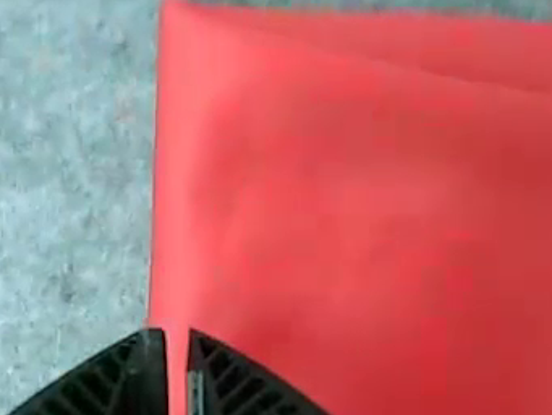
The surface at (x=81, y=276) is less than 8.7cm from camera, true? nope
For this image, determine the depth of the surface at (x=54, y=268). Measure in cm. 19.0cm
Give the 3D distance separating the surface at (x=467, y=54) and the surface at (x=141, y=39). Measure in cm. 7.3cm
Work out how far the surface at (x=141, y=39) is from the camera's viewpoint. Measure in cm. 17.3cm
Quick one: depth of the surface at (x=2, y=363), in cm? 19.8cm
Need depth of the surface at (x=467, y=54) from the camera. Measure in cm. 16.6cm
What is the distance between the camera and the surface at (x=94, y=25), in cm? 17.0cm
